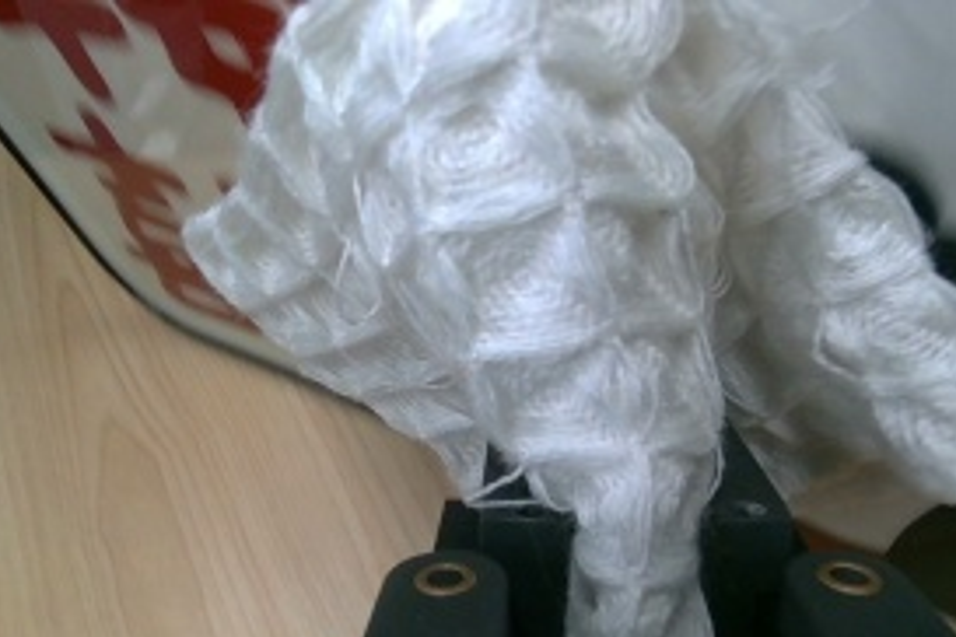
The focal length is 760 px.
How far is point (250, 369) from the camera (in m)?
0.20
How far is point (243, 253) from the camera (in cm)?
9.5
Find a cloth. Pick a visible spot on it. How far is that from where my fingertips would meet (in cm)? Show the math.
Where the fingertips would meet: at (600, 464), depth: about 11.2 cm
Cloth: at (625, 351), depth: about 7.3 cm
Ahead = object depth - fingertip depth = 7.3 - 11.2 = -3.9 cm
Right of the fingertips: about -0.1 cm
Down from the fingertips: about -1.3 cm
Straight-line distance = sqrt(ahead^2 + right^2 + down^2) = sqrt((-3.9)^2 + (-0.1)^2 + (-1.3)^2) = 4.1 cm
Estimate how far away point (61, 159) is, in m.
0.16
